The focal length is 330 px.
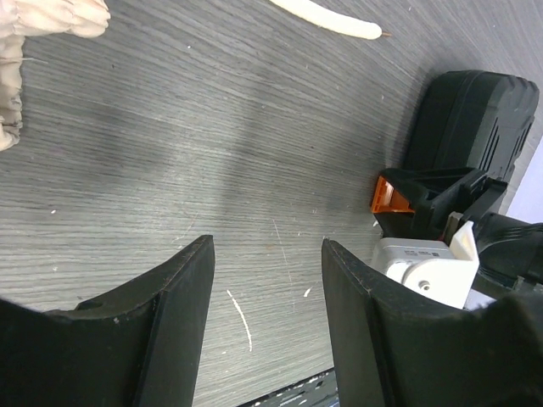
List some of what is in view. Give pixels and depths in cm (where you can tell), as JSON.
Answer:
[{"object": "thin pale stick", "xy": [327, 19], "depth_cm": 21.4}, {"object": "case", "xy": [475, 111], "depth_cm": 28.2}, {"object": "orange latch", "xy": [389, 195]}]

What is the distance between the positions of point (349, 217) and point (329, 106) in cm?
11.4

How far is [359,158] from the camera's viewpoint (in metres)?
0.29

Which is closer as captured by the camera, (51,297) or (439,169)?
(51,297)

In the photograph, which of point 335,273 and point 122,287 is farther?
point 335,273

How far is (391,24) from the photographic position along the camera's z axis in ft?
0.85

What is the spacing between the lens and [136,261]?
19.0cm

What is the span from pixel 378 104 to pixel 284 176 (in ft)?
0.37

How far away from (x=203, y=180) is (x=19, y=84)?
97 millimetres

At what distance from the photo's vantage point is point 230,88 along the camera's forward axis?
0.623 ft

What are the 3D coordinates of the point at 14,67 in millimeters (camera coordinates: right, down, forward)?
(-97, -52, 124)

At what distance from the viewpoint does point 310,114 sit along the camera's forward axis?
23.6 cm

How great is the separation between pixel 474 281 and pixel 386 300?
18.9cm

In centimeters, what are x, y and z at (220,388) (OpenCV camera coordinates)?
(-4.4, 15.6, 28.0)

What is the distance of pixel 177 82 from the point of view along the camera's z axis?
17.0 centimetres

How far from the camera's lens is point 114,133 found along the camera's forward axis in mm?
159

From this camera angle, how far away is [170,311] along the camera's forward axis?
0.281ft

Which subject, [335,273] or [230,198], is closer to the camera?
[335,273]
